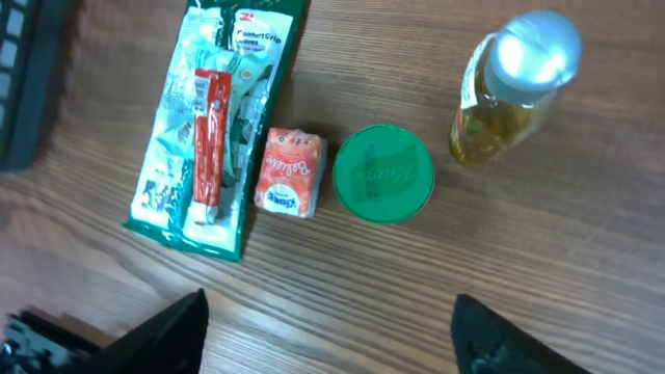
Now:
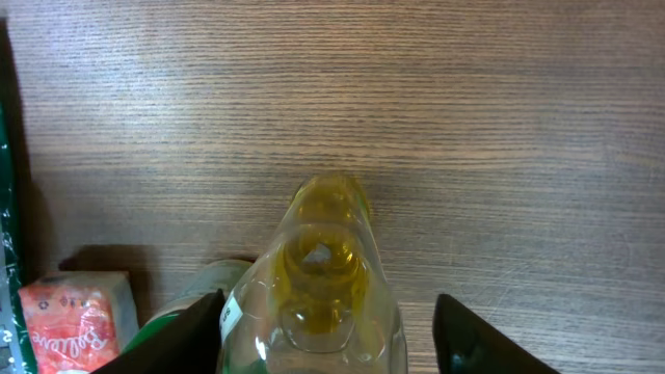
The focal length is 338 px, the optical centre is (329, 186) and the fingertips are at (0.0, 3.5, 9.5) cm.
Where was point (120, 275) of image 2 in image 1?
[325, 140]
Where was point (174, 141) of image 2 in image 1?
[386, 64]
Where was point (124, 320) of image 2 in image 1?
[319, 166]
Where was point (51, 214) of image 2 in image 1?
[293, 97]
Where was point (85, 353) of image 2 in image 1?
[294, 175]
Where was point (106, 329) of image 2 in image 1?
[312, 163]
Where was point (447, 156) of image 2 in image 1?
[578, 101]
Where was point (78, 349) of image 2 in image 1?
[291, 171]
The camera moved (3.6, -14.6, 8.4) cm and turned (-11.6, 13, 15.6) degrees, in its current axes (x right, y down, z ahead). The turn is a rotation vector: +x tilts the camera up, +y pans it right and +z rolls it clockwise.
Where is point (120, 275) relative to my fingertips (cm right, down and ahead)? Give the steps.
Same point in image 1: (325, 140)
Lens distortion: small
Without the rotation = (325, 140) rotated by (11.6, -13, -15.6) degrees = (222, 79)
Shift in y = 79 − 275 = -196 px
Pixels from centre = 79 − 186 = -107 px
Depth = (focal length × move down − pixels from centre × move ahead) / shift = (338 × (-14.6) − (-107) × 8.4) / (-196) = (-4934.8 − (-898.8)) / (-196) = -4036 / (-196) = 20.6 cm
Right of the camera ≈ -12.9 cm
Down from the camera ≈ 5.5 cm
Offset = (right, down, depth) − fingertips = (-12.9, 5.5, 20.6) − (0.0, 3.5, 9.5) = (-12.9, 2.0, 11.1) cm
Between the fingers? no
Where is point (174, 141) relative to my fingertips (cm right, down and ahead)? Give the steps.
Same point in image 1: (386, 64)
Lens distortion: small
Without the rotation = (386, 64) rotated by (11.6, -13, -15.6) degrees = (263, -21)
Shift in y = -21 − 141 = -162 px
Pixels from centre = -21 − 186 = -207 px
Depth = (focal length × move down − pixels from centre × move ahead) / shift = (338 × (-14.6) − (-207) × 8.4) / (-162) = (-4934.8 − (-1738.8)) / (-162) = -3196 / (-162) = 19.7 cm
Right of the camera = (x − centre x) × depth / focal length = (174 − 329) × 19.7 / 338 = -9.0 cm
Down from the camera = (y − centre y) × depth / focal length = (141 − 186) × 19.7 / 338 = -2.6 cm
Offset = (right, down, depth) − fingertips = (-9.0, -2.6, 19.7) − (0.0, 3.5, 9.5) = (-9.0, -6.1, 10.2) cm
Between the fingers? no
